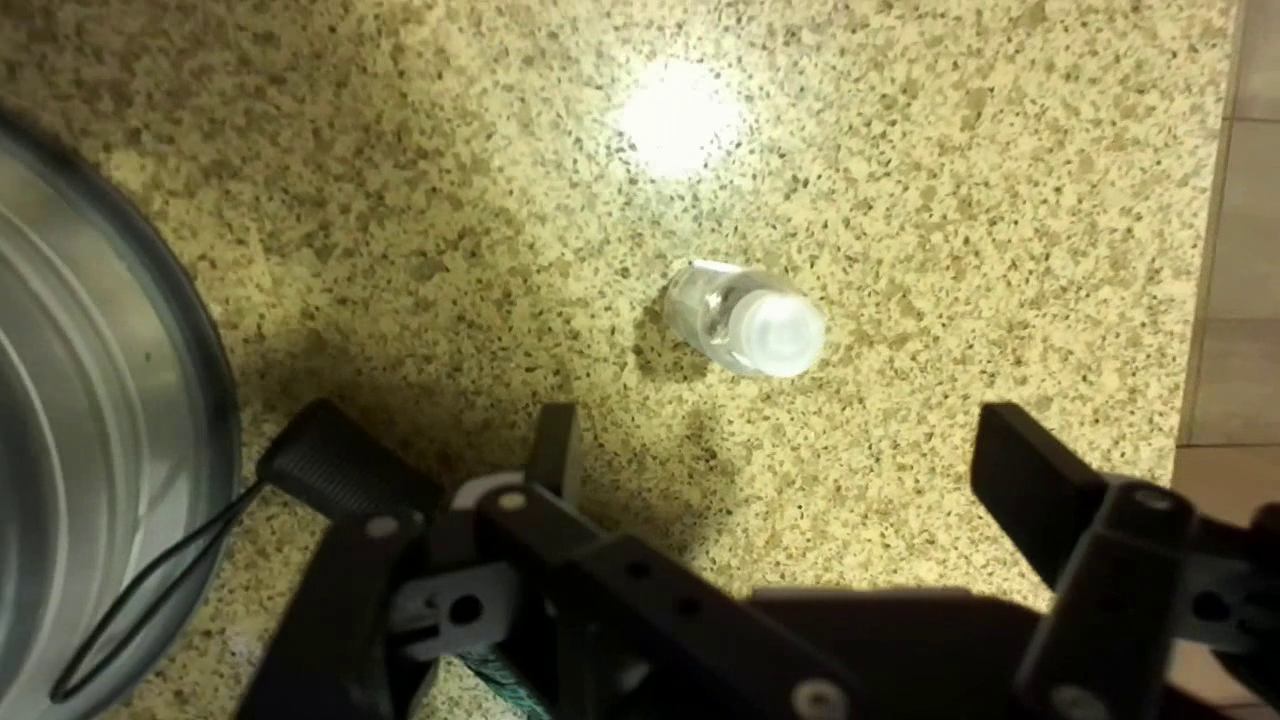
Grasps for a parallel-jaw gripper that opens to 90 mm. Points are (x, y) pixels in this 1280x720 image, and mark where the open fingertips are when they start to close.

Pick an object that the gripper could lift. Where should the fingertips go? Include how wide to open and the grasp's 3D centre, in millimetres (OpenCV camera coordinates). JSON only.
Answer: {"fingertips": [[715, 394], [770, 245]], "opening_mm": 51, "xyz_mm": [31, -13, 235]}

